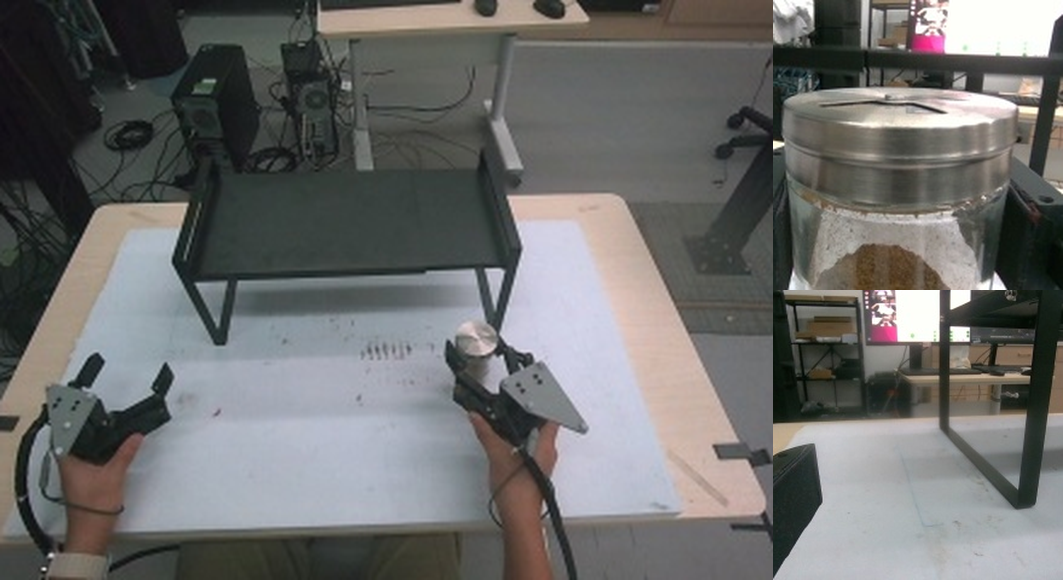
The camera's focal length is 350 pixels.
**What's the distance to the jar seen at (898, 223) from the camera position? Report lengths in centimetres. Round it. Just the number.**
6

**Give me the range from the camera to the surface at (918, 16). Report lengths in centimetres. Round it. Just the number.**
155

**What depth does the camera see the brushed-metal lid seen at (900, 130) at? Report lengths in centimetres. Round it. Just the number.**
5

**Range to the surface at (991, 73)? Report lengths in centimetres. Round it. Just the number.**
17

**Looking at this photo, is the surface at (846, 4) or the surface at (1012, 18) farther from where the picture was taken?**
surface at (846, 4)

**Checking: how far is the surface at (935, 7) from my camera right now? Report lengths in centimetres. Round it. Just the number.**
153

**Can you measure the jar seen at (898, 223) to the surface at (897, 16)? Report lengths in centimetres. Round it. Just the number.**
339

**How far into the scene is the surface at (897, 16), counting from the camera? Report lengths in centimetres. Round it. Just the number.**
323

